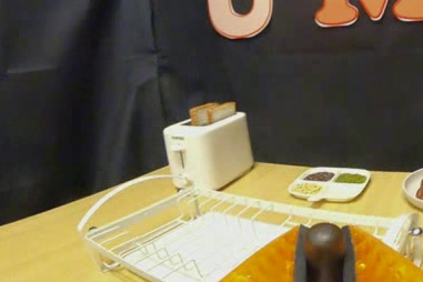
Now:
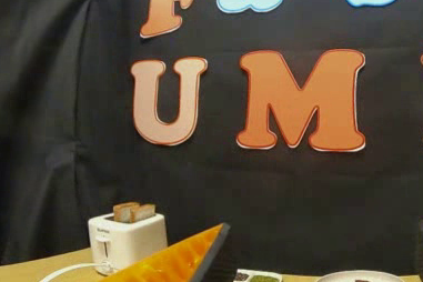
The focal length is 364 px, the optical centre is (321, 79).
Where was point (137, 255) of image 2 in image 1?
[215, 165]
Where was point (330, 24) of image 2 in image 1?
out of view
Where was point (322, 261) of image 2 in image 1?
[418, 149]
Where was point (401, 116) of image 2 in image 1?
out of view
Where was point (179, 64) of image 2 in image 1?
out of view
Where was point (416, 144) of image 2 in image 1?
out of view
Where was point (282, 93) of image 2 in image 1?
out of view
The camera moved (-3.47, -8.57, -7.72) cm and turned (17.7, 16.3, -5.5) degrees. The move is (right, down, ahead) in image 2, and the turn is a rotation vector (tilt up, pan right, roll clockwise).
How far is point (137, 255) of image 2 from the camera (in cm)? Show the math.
In image 1: (215, 165)
Lens distortion: too large to triangulate
Depth ≈ 59.5 cm
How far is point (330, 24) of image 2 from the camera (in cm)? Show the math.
In image 1: out of view, so can't triangulate
Depth ≈ 99.1 cm
